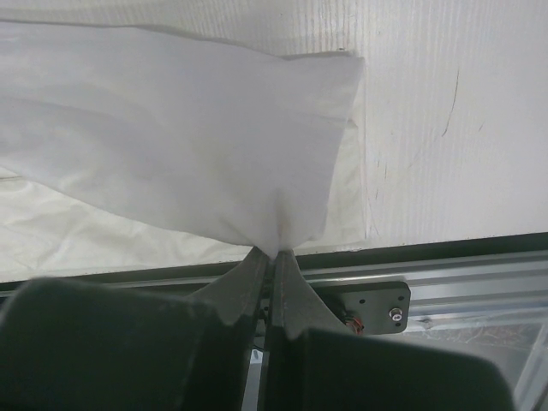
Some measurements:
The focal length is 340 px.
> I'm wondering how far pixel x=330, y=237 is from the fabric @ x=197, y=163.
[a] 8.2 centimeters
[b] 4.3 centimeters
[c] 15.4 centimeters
[c] 15.4 centimeters
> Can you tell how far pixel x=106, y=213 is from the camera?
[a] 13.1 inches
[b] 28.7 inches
[a] 13.1 inches
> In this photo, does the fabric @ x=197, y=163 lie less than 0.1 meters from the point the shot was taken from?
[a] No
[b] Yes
[a] No
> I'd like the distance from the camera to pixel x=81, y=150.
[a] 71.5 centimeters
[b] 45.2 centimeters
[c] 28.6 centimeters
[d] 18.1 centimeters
[c] 28.6 centimeters
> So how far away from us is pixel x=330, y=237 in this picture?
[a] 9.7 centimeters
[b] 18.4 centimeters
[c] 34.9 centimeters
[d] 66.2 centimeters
[c] 34.9 centimeters
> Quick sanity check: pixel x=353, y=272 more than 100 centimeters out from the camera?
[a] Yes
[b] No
[b] No
